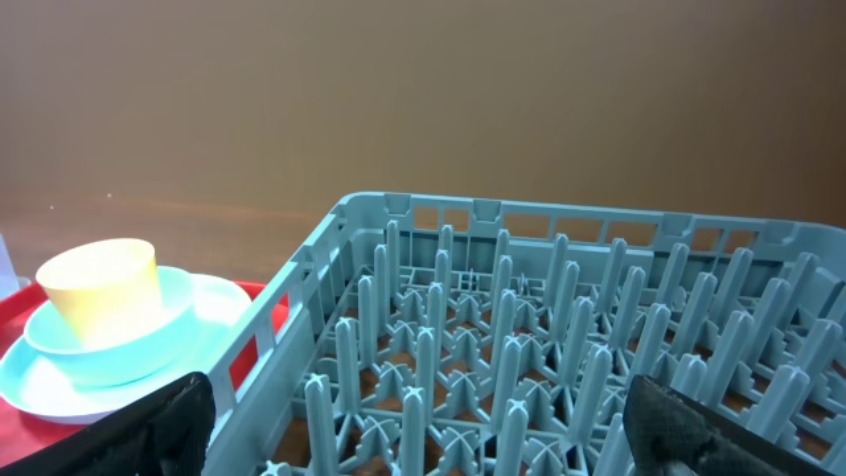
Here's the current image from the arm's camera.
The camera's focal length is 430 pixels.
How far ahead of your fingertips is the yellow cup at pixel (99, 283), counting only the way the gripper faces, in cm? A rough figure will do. 19
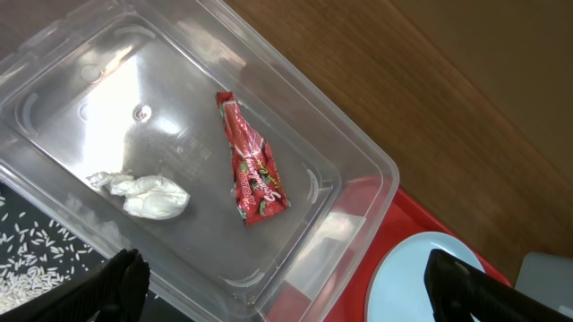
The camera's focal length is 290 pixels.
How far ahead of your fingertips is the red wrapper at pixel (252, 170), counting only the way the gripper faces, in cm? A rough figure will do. 19
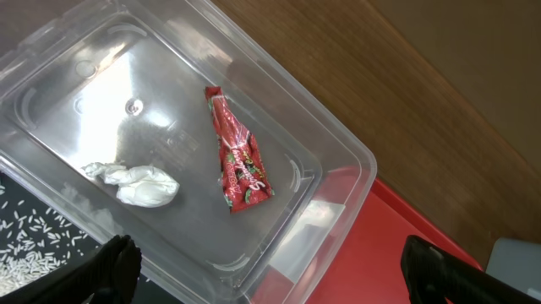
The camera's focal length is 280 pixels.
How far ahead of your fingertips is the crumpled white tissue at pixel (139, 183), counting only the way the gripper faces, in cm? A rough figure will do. 14
